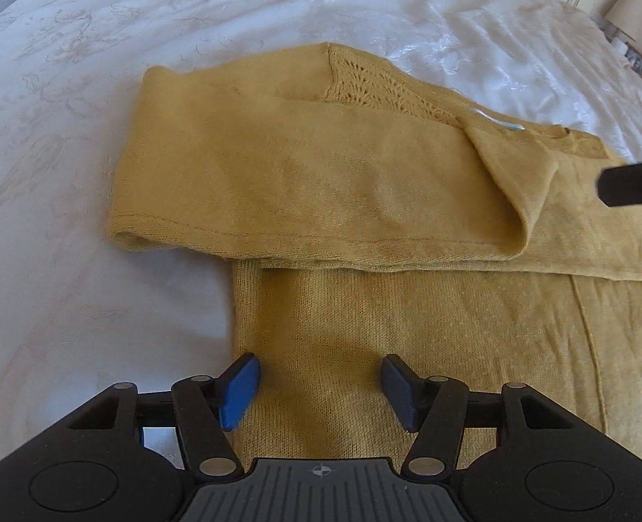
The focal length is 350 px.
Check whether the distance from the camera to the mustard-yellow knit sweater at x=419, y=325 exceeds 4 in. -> Yes.
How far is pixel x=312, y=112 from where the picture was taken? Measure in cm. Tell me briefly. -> Pixel x=312, y=112 has a depth from the camera of 20.4 cm.
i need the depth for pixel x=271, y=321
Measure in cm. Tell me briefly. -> Measured from the camera, pixel x=271, y=321 is 14.2 cm away.
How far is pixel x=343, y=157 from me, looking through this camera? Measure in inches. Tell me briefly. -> Pixel x=343, y=157 has a depth from the camera of 7.4 in.
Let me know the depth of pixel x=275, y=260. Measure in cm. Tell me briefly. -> Looking through the camera, pixel x=275, y=260 is about 15.3 cm away.
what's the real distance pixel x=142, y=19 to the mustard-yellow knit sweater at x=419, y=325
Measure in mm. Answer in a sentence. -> The vector from pixel x=142, y=19 to the mustard-yellow knit sweater at x=419, y=325 has a length of 372 mm.
